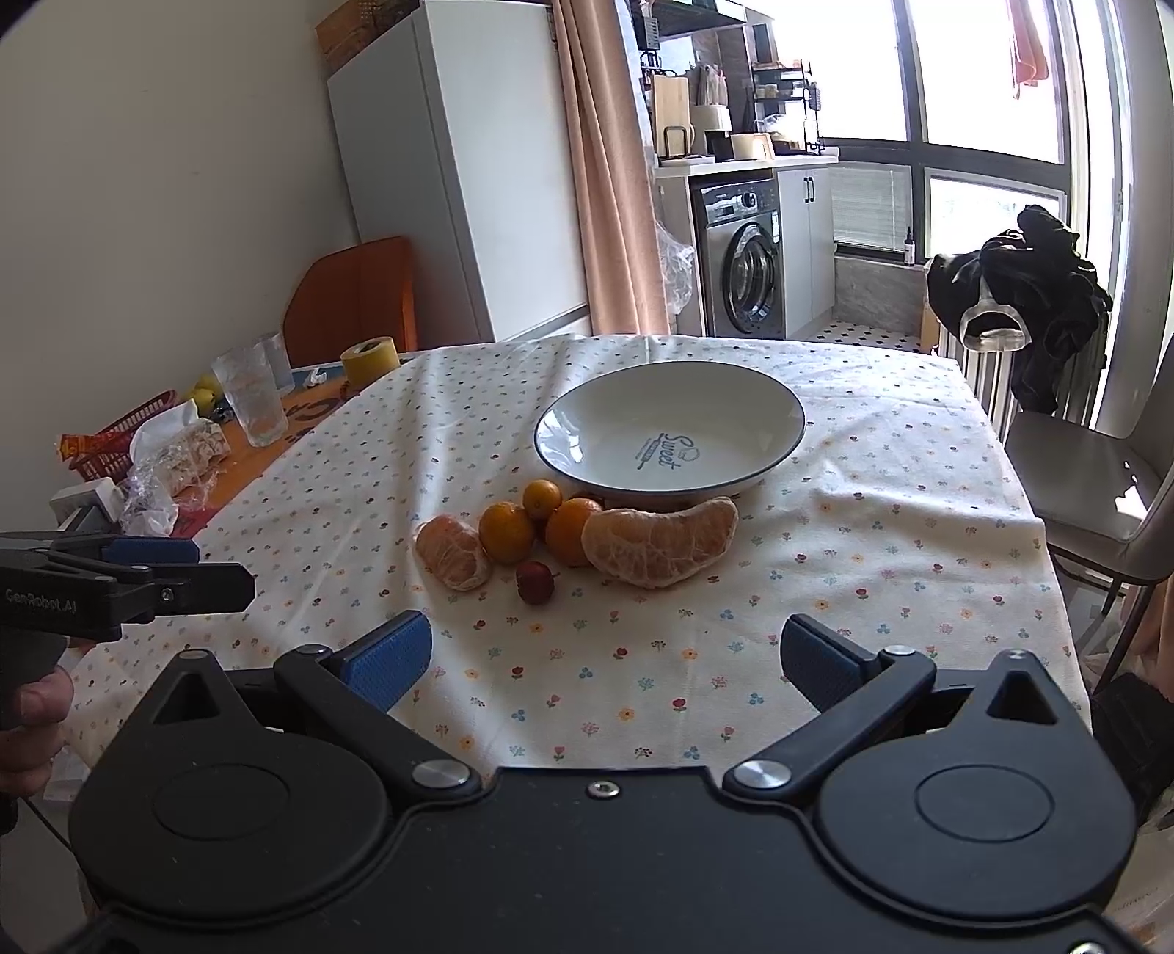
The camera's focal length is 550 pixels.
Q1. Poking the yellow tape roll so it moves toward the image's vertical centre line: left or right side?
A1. left

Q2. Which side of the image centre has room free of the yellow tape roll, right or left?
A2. right

